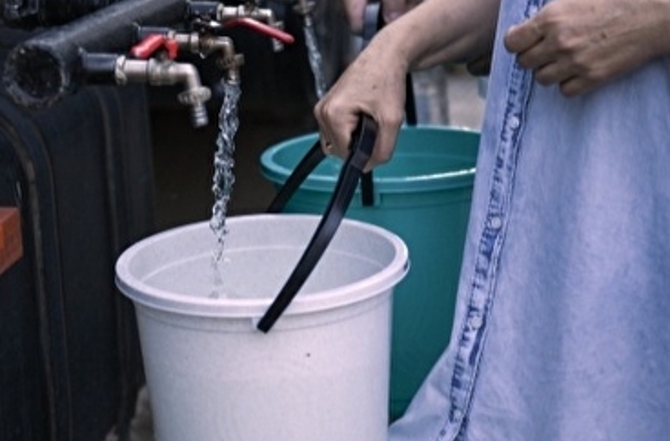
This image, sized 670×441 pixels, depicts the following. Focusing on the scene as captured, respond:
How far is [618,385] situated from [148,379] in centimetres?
52

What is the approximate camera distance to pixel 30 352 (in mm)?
1664

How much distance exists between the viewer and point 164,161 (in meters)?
3.70

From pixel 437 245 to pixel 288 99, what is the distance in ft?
4.30

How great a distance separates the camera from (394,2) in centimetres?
206

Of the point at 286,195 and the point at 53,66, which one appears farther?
the point at 286,195

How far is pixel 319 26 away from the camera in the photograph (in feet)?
10.0

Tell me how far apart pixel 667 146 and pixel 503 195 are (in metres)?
0.20

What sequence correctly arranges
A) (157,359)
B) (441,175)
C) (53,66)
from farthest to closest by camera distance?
(441,175) > (157,359) > (53,66)

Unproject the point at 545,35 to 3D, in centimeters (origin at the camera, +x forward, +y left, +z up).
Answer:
(149, -22, 19)

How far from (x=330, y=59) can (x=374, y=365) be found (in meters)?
1.82

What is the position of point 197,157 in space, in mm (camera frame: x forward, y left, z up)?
(3674, 356, 163)

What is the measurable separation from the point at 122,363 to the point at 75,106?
395 mm

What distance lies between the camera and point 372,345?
60.2 inches

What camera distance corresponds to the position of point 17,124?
167 cm

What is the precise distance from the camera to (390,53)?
172cm

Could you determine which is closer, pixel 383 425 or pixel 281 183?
pixel 383 425

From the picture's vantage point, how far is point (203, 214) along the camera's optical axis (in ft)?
11.8

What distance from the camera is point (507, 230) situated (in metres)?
1.62

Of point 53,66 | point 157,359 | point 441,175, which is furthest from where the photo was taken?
point 441,175

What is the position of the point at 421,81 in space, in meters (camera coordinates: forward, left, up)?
(4.90, -0.30, 0.48)

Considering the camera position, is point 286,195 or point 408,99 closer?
point 286,195

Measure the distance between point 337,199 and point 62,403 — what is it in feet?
1.74
